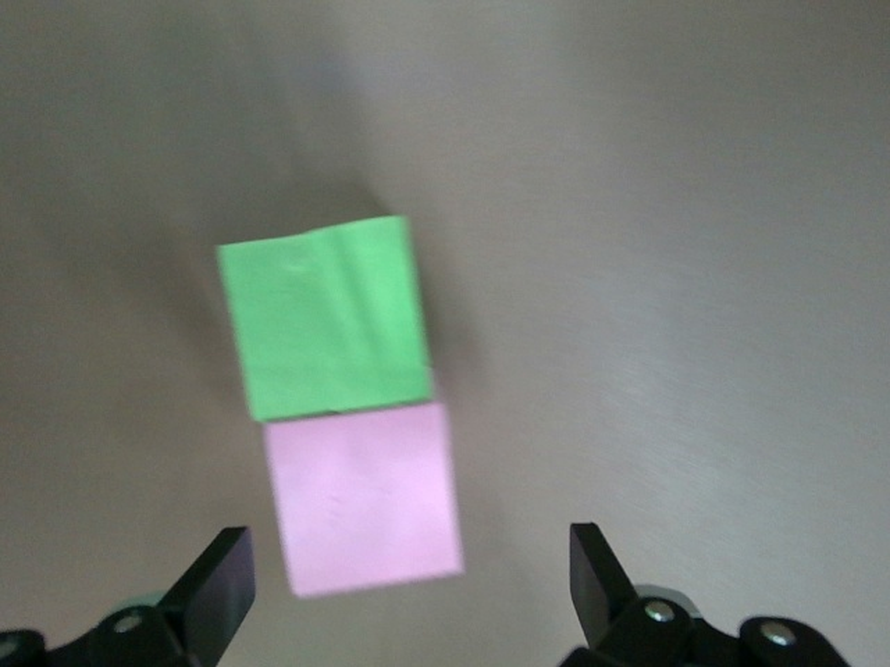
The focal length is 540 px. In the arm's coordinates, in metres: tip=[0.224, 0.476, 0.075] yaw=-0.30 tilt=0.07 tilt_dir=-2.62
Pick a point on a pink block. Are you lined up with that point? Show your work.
Pink block: pixel (363, 485)
Where the gripper would land: (419, 498)
Error right in the image ≈ -0.019 m
Error up in the image ≈ 0.005 m
Image right, in the arm's axes = (cos(yaw), sin(yaw)) = (cos(-0.30), sin(-0.30)) = (0.955, -0.296)
Image up, in the arm's axes = (-sin(yaw), cos(yaw)) = (0.296, 0.955)
Move = error right × image right + error up × image up = -0.019 × (0.955, -0.296) + 0.005 × (0.296, 0.955) = (-0.017, 0.010) m
Target = tip + move = (0.224, 0.476) + (-0.017, 0.010) = (0.207, 0.486) m
Length of the move = √((-0.017)² + 0.010²) = 0.01972 m
Lined up (within 0.02 m)? 0.01972 < 0.02, so yes
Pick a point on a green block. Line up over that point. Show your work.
Green block: pixel (323, 299)
Where the gripper would land: (419, 498)
Error right in the image ≈ -0.029 m
Error up in the image ≈ 0.070 m
Image right, in the arm's axes = (cos(yaw), sin(yaw)) = (cos(-0.30), sin(-0.30)) = (0.955, -0.296)
Image up, in the arm's axes = (-sin(yaw), cos(yaw)) = (0.296, 0.955)
Move = error right × image right + error up × image up = -0.029 × (0.955, -0.296) + 0.070 × (0.296, 0.955) = (-0.007, 0.075) m
Target = tip + move = (0.224, 0.476) + (-0.007, 0.075) = (0.217, 0.551) m
Length of the move = √((-0.007)² + 0.075²) = 0.075 m
Lined up before moving (within 0.02 m)? 0.075 ≥ 0.02, so no
